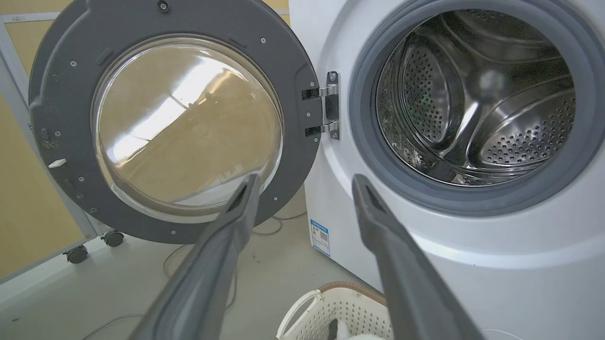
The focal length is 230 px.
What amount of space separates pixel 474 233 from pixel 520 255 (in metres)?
0.06

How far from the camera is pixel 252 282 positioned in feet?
2.22

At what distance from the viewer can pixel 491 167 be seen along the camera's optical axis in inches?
25.00

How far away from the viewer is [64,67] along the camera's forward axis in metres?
0.30

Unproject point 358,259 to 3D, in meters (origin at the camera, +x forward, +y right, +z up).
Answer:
(0.589, 0.147, -0.233)

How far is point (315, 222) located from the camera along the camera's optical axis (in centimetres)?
66.8

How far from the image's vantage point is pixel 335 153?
1.731 feet

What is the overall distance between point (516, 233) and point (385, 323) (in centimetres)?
28.1

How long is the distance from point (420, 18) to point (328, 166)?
1.054ft

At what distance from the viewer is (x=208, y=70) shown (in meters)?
0.34

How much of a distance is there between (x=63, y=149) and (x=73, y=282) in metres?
0.68

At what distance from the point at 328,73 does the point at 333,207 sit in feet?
1.02

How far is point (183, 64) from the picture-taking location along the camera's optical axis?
1.078ft

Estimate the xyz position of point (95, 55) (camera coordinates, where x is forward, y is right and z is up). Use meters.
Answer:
(0.307, -0.284, 0.156)

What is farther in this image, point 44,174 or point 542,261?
point 44,174

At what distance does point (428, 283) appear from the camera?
0.198 feet

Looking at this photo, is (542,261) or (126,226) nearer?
(542,261)

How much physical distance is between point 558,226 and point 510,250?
7.3 cm

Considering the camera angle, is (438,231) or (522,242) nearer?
(522,242)

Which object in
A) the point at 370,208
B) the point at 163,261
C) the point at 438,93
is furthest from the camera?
the point at 163,261

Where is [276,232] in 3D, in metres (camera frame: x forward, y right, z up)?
(0.863, -0.092, -0.238)

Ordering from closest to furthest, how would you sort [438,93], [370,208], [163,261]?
[370,208]
[438,93]
[163,261]

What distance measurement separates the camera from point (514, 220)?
0.32 meters
